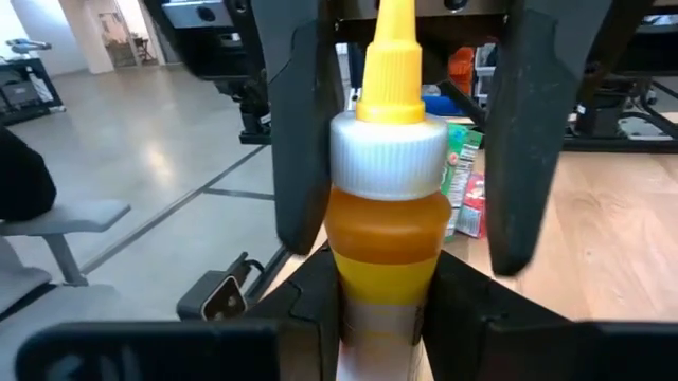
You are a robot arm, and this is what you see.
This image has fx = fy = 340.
What is the distance between the camera and the spot at pixel column 356, row 19? Tell me briefly. -> 0.4ft or so.
What's the front-to-back distance from the spot at pixel column 168, row 246 to the spot at pixel column 92, row 97, relative to the camera? Tell me briefly. -> Around 11.3ft deeper.
how much deeper in the frame is the spot at pixel column 222, row 186 than the spot at pixel column 433, row 34
Tell me briefly. -> Estimated 7.9ft.
what depth is the spot at pixel column 106, row 160 at
Answer in a sentence. -> Its depth is about 10.8ft.
How far back from the lens is the spot at pixel column 368, row 19? Answer in a sentence. -> Its depth is about 0.4ft.
